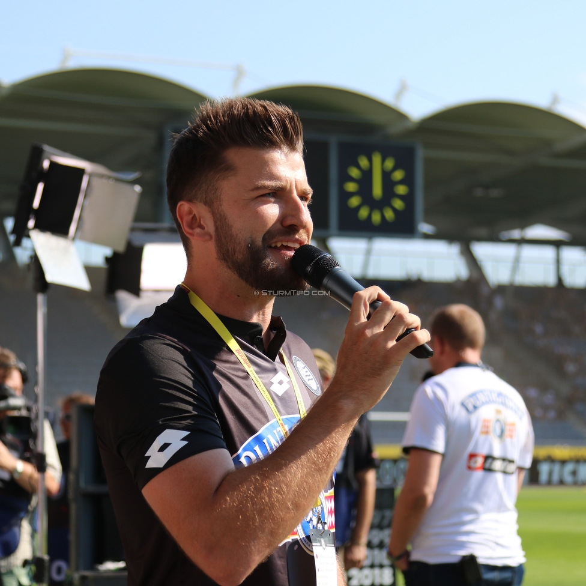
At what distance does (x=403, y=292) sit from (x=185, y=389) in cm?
2696

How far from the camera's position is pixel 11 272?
86.1 ft

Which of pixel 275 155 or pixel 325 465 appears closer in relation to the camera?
pixel 325 465

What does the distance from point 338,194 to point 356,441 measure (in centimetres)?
1191

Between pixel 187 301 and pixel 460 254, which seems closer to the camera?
pixel 187 301

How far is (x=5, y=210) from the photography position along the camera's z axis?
90.9ft

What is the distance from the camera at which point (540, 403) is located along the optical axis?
27516mm

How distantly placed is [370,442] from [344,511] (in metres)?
0.51

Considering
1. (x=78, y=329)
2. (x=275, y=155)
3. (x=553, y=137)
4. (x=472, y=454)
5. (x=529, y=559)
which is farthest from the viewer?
(x=78, y=329)

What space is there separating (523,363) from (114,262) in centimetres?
2579

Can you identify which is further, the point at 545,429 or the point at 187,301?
the point at 545,429

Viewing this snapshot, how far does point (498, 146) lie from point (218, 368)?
21.5m

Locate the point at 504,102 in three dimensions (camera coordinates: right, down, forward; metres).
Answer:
(5.13, -4.63, 19.03)

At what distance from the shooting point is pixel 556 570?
31.8 feet

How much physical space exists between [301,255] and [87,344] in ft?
80.3

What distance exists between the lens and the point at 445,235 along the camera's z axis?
104 ft

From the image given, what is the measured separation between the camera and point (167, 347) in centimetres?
171

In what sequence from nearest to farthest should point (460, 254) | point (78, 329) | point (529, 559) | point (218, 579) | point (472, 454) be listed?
point (218, 579) → point (472, 454) → point (529, 559) → point (78, 329) → point (460, 254)

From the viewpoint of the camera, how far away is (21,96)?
17.5 metres

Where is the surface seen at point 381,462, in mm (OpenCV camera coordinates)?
(1771, 3380, 15664)

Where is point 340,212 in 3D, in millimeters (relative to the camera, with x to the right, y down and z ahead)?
(1024, -1741, 17016)

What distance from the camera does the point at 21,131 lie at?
19.9m

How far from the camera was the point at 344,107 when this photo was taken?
18.5 meters
